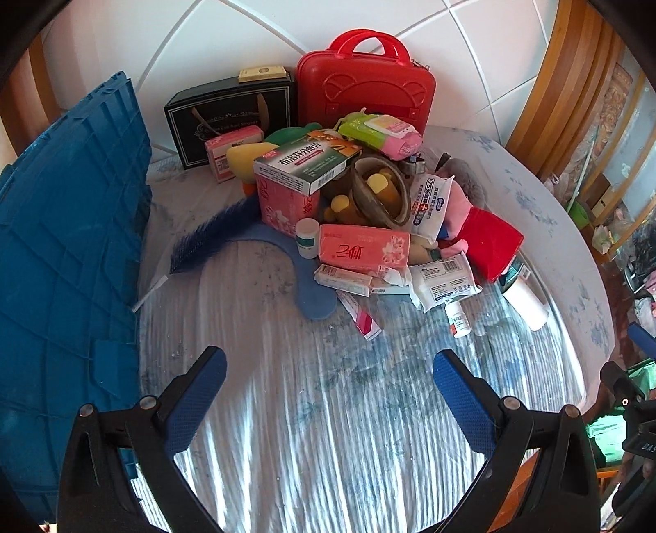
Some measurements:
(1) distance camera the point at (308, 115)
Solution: about 0.441 m
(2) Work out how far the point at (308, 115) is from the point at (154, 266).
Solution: about 0.415 m
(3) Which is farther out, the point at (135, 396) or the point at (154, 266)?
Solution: the point at (154, 266)
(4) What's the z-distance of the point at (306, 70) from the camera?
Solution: about 0.362 m
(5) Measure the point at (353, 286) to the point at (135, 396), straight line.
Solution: about 0.329 m
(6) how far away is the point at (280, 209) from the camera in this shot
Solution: about 0.356 m
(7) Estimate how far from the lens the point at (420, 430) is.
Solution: about 0.273 m
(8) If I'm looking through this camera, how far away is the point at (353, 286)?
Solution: about 0.327 m
